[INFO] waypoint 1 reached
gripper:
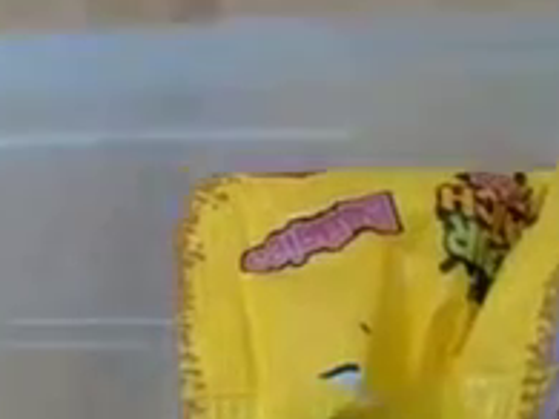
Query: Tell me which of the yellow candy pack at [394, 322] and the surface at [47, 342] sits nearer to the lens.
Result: The yellow candy pack at [394, 322] is in front.
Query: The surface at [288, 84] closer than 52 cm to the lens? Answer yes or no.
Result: Yes.
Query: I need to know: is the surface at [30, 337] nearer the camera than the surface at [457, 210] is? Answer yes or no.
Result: No.
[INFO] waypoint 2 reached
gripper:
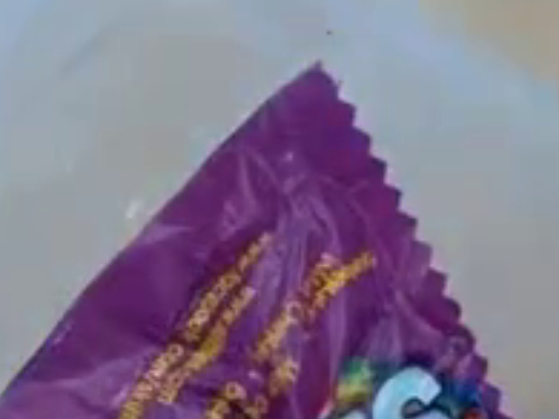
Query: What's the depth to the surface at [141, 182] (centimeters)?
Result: Somewhere near 21.1 cm.
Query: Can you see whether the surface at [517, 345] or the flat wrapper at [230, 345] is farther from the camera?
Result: The farther one is the surface at [517, 345].
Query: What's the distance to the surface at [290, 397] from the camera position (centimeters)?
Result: The surface at [290, 397] sits about 10.1 cm away.
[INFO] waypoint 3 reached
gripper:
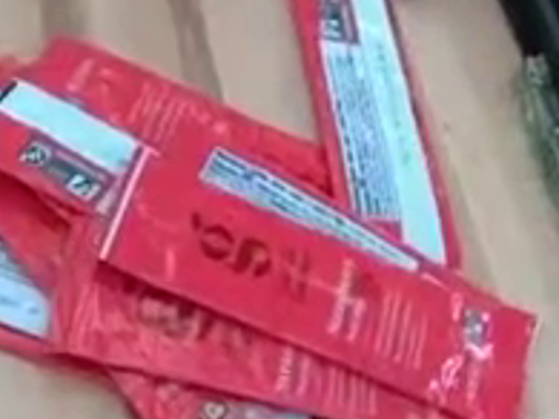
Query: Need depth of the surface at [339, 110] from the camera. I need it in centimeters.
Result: Looks like 37.0 cm.
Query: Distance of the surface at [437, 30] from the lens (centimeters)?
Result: Its depth is about 41.8 cm.
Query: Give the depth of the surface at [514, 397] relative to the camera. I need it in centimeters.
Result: That's 32.1 cm.
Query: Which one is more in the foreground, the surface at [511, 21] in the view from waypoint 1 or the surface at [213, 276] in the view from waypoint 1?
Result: The surface at [213, 276] in the view from waypoint 1, it seems.
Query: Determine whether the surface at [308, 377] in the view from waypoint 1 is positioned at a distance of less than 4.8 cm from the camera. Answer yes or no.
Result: No.
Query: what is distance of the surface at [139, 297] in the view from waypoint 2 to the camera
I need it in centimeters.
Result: Approximately 9.9 cm.
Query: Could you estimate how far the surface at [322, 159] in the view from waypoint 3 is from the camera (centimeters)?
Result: It's 35.8 cm away.
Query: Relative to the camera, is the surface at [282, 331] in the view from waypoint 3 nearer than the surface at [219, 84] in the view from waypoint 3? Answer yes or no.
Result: Yes.
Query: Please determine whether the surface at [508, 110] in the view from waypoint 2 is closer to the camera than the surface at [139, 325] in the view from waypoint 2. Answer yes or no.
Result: No.
